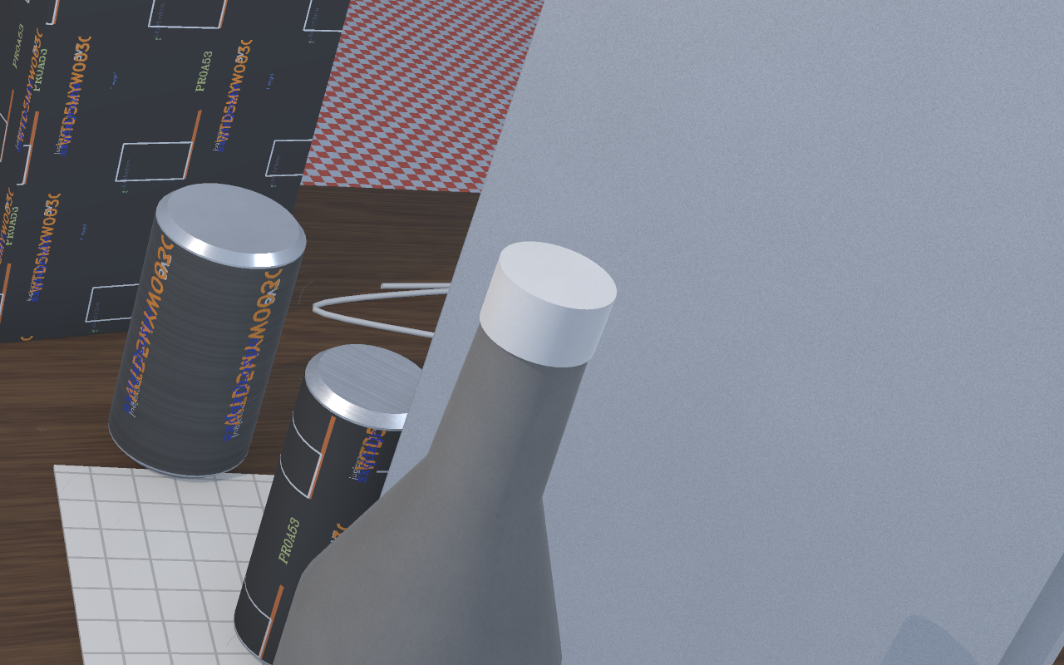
More than 50 cm between the camera and the can seen at (204, 329)? (yes/no)
Answer:
yes
How far is point (652, 514) away from the can seen at (204, 329)? (in cm)
Answer:
26.2
What's the length of the vector from point (694, 132) to point (431, 208)? (in cm)
Answer:
59.3
What's the camera depth reading for point (637, 621)? (in cm)
Answer:
59.7
Can you tell how far point (694, 132) is from the camera? (in cm)
Answer:
52.5
Give me the depth of point (946, 613). (in cm)
Answer:
54.5
